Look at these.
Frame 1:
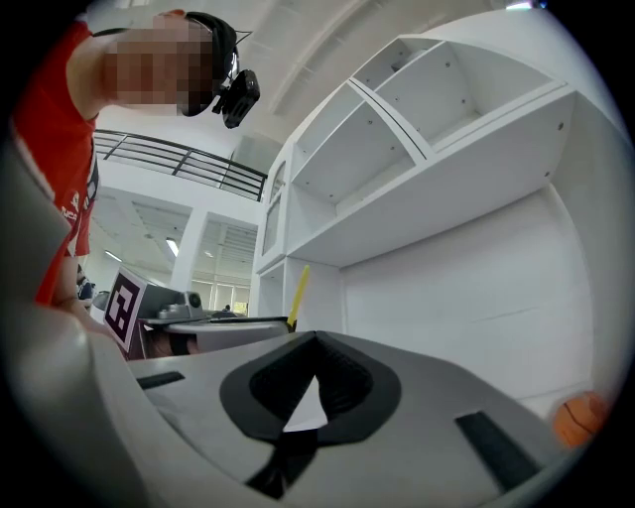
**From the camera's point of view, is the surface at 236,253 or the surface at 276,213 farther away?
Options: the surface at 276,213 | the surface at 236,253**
the surface at 236,253

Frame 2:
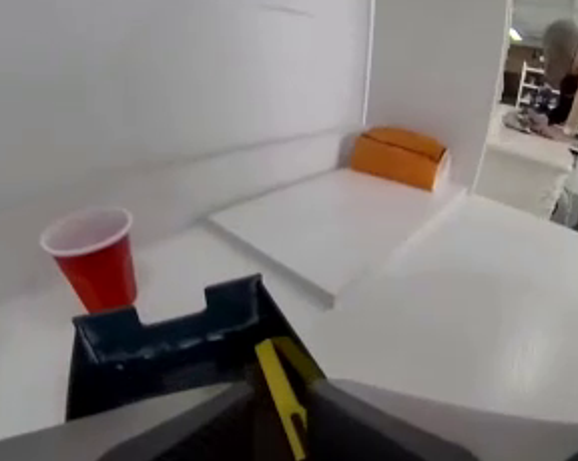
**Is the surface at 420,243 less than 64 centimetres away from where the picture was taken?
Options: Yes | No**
Yes

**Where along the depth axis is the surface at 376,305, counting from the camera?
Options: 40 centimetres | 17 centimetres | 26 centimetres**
26 centimetres

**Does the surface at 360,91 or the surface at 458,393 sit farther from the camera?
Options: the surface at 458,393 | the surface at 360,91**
the surface at 360,91

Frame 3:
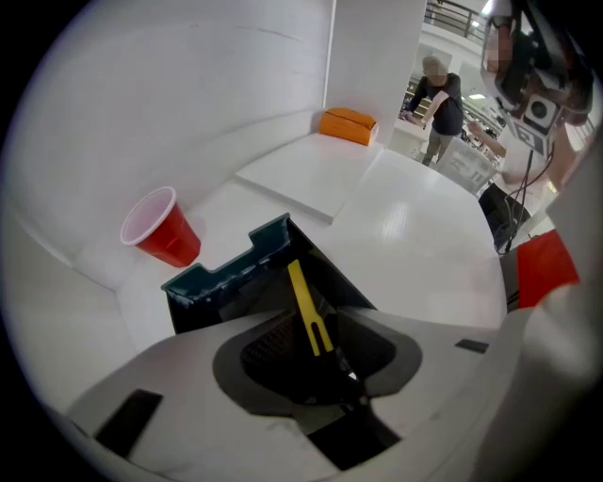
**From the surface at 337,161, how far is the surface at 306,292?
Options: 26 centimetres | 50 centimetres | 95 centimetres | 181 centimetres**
26 centimetres

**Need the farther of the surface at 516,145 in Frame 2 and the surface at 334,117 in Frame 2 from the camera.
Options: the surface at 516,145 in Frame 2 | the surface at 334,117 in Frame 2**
the surface at 516,145 in Frame 2

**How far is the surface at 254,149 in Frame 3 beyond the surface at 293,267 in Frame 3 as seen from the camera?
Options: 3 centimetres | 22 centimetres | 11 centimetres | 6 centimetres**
11 centimetres

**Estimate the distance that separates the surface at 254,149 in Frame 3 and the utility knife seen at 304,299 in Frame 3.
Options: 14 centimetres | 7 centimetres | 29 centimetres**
29 centimetres

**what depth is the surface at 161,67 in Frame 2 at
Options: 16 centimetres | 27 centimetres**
27 centimetres

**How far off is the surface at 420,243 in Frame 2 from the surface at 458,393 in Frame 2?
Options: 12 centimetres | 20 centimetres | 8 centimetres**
20 centimetres

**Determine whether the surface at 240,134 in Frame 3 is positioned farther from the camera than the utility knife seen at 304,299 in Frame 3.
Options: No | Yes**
Yes

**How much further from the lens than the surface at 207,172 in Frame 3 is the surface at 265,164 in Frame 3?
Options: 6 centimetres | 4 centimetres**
6 centimetres

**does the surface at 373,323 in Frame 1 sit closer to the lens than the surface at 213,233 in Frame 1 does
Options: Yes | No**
Yes

